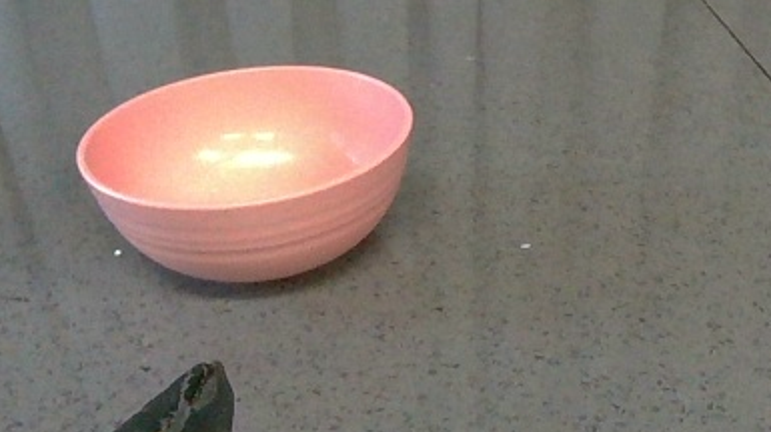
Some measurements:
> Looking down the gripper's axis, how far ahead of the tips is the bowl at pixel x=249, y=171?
26.8 centimetres
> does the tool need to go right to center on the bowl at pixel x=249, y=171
no
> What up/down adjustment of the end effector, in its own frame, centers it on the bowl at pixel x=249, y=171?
11.3 centimetres down
